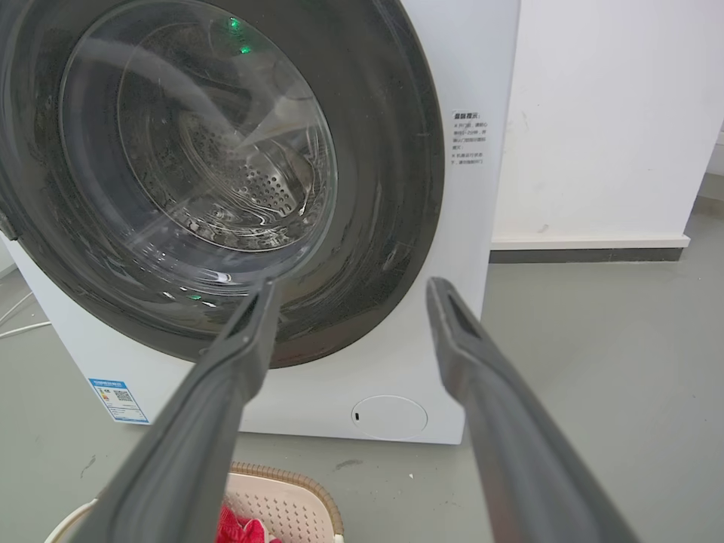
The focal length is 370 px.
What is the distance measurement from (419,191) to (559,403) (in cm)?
55.0

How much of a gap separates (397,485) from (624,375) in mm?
486

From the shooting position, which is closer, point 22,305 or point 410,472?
point 410,472

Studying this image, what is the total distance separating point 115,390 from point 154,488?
0.697 meters

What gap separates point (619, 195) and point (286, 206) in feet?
2.984

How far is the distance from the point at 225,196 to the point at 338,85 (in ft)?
0.725

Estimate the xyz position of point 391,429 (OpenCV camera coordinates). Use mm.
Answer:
(46, 250, 594)

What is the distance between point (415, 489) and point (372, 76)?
55.7 cm

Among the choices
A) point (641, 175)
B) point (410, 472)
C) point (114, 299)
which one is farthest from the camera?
point (641, 175)

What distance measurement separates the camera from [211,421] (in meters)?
0.076

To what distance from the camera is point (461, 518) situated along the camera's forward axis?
20.62 inches

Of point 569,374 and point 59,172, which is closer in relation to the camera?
point 59,172

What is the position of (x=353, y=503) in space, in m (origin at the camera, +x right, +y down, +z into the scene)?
(-0.014, 0.343, 0.551)

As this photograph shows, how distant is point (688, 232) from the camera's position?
115.7 cm

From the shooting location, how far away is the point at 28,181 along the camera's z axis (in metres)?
0.391

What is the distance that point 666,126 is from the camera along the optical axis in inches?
33.99

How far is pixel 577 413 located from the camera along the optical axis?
2.157 ft

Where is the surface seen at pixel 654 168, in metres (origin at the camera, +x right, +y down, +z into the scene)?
(0.714, -0.252, 0.919)

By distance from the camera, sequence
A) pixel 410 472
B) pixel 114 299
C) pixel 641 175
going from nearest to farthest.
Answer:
pixel 114 299 → pixel 410 472 → pixel 641 175

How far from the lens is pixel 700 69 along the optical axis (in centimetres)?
78.9

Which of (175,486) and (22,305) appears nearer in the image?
(175,486)

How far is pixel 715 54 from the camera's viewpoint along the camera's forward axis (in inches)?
30.28

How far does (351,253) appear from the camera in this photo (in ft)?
1.304
